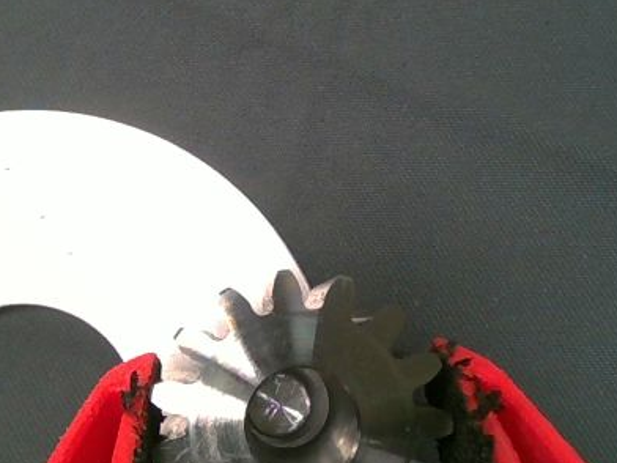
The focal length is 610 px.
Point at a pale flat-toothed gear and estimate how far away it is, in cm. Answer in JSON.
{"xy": [296, 424], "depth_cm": 8.1}
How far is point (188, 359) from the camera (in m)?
0.09
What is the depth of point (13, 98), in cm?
14.5
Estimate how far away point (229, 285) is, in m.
0.14
